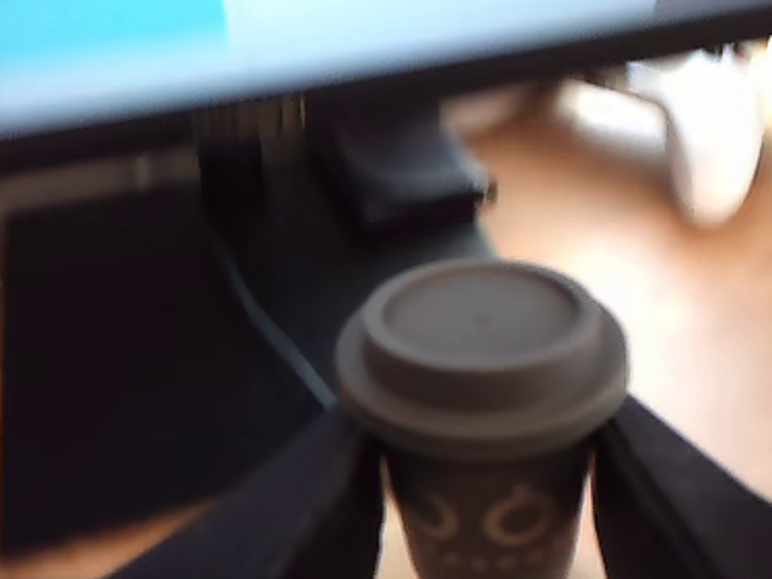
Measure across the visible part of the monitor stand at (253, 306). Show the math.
True size ≈ 17.6 cm
Edge pixels: (3, 386), (480, 235)
Size in the image = sqrt((480 - 3)^2 + (386 - 235)^2) = 500 px
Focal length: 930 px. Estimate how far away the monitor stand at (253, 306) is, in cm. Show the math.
Depth = focal length * true size / size in the image = 930 * 17.6 / 500 = 32.7 cm
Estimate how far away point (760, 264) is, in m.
0.370
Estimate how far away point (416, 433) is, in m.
0.103
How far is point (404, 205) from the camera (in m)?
0.356
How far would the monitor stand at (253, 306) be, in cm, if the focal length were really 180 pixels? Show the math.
Depth = focal length * true size / size in the image = 180 * 17.6 / 500 = 6.3 cm
